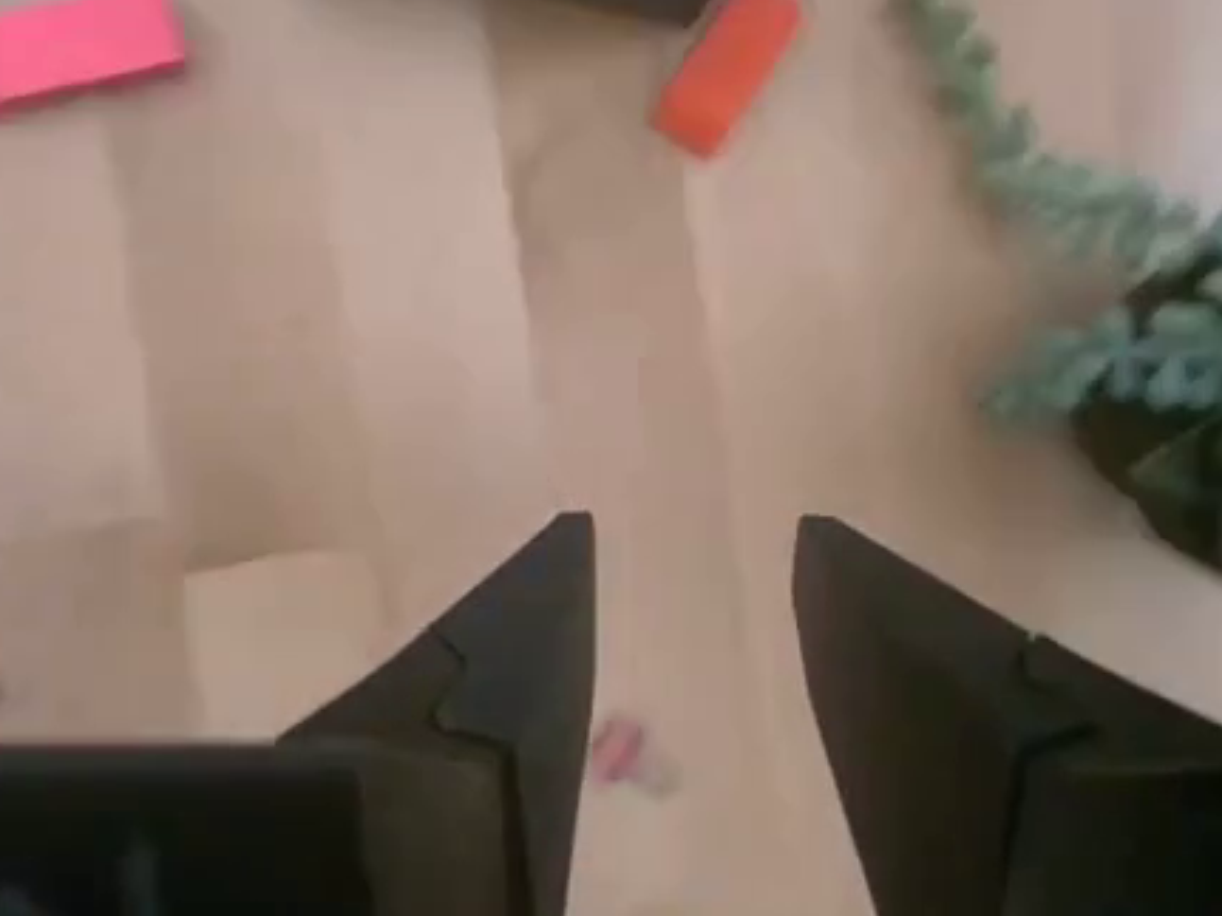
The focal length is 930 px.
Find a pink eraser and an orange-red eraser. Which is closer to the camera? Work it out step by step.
Pink eraser: pixel (41, 49), depth ≈ 20.0 cm
Orange-red eraser: pixel (727, 69), depth ≈ 23.8 cm
Compare the depths: 20.0 < 23.8
Closer to the camera: pink eraser
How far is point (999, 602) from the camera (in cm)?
25.7
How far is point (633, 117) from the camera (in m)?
0.239
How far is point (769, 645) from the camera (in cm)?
24.0
